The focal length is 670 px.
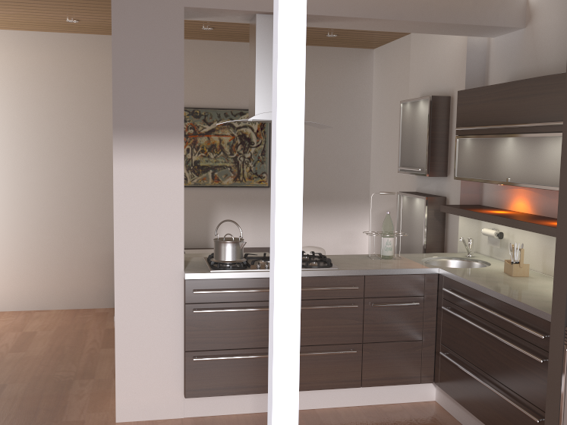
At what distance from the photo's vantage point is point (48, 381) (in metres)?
4.69

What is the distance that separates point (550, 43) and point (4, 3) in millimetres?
3947

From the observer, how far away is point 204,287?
3953 millimetres

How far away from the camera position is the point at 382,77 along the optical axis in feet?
22.5

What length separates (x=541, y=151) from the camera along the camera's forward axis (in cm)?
357

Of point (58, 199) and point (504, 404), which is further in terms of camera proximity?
point (58, 199)

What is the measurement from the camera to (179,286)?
13.1ft

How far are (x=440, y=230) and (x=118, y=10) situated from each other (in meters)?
2.78

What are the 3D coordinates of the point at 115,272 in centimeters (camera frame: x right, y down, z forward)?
(-97, 35, 392)

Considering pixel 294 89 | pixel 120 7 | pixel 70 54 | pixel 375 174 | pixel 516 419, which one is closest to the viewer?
pixel 294 89

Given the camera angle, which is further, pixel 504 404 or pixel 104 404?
pixel 104 404

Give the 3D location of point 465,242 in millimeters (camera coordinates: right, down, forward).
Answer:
(1249, 205, 4591)

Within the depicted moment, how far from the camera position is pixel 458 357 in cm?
398

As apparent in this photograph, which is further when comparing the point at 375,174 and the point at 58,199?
the point at 375,174

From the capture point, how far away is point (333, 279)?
4.11 metres

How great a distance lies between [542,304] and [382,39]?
12.8ft

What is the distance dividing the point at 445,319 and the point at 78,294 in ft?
13.2

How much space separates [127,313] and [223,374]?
68 cm

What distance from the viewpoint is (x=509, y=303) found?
3.41 metres

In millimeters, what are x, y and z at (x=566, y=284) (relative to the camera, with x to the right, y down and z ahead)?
(1222, 313, 2881)

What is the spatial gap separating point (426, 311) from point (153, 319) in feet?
5.56

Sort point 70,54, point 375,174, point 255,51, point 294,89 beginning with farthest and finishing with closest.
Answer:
point 375,174, point 70,54, point 255,51, point 294,89

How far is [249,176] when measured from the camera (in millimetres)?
6973
